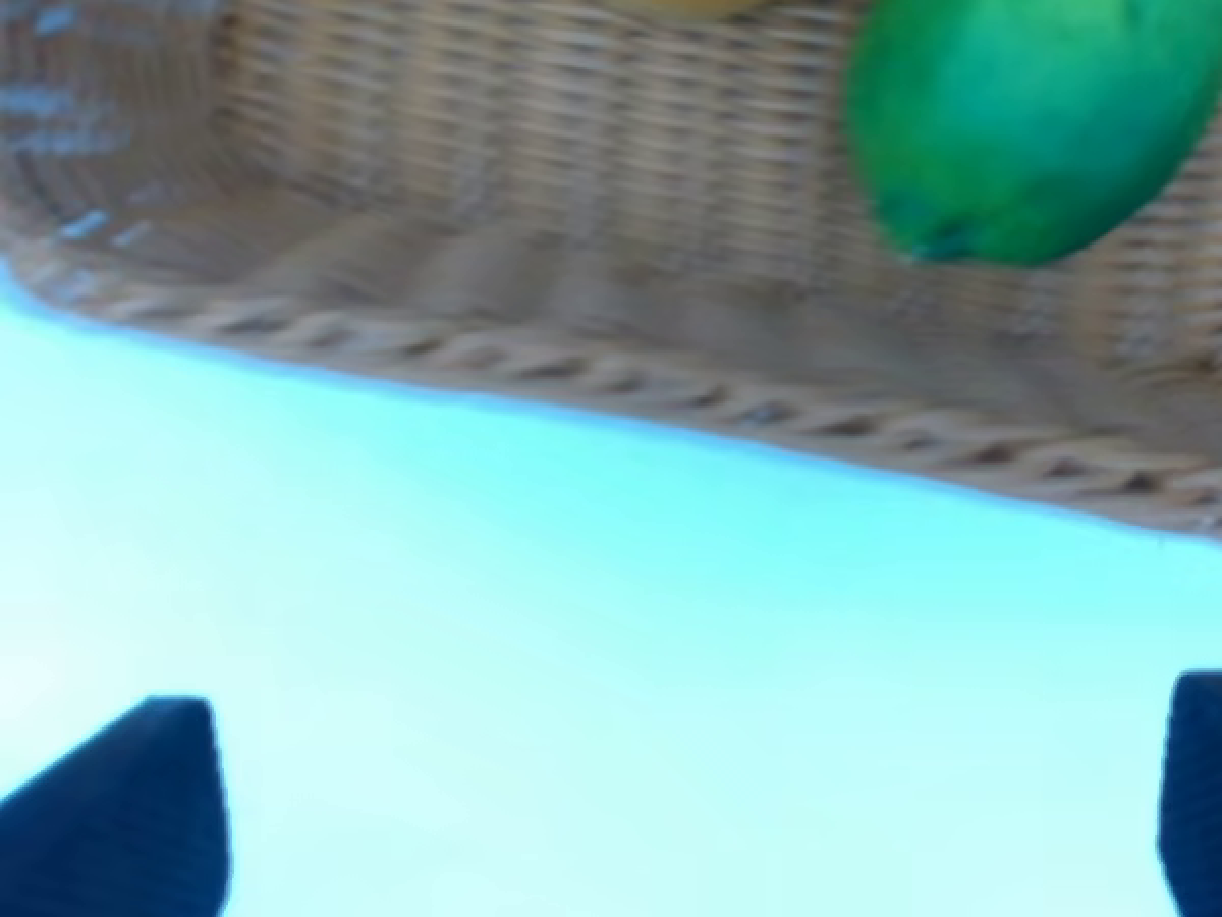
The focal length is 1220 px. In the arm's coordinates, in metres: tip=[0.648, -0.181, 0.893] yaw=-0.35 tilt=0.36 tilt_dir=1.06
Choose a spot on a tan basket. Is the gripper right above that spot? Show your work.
Tan basket: pixel (381, 157)
Where the gripper would land: (629, 550)
Offset right in the image ≈ -0.052 m
Offset up in the image ≈ 0.085 m
Image right, in the arm's axes = (cos(yaw), sin(yaw)) = (cos(-0.35), sin(-0.35)) = (0.939, -0.343)
Image up, in the arm's axes = (-sin(yaw), cos(yaw)) = (0.343, 0.939)
Move = offset right * image right + offset up * image up = -0.052 * (0.939, -0.343) + 0.085 * (0.343, 0.939) = (-0.020, 0.098) m
Target = tip + move = (0.648, -0.181) + (-0.020, 0.098) = (0.628, -0.083) m
Distance to move = sqrt((-0.020)^2 + 0.098^2) = 0.100 m
Lined up (within 0.02 m)? 0.100 >= 0.02, so no
